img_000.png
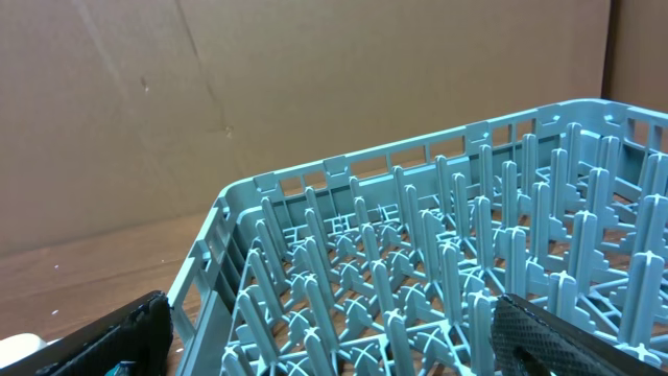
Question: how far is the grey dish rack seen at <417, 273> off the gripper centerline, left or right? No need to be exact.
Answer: 86 millimeters to the right

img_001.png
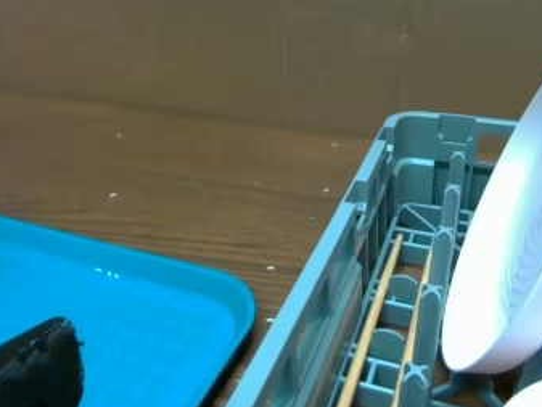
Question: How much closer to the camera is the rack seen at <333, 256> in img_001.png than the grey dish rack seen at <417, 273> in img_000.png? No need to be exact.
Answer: 72 millimeters

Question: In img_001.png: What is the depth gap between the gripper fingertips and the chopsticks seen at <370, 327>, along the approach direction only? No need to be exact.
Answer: approximately 177 millimeters

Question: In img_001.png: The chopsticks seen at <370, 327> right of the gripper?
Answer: yep

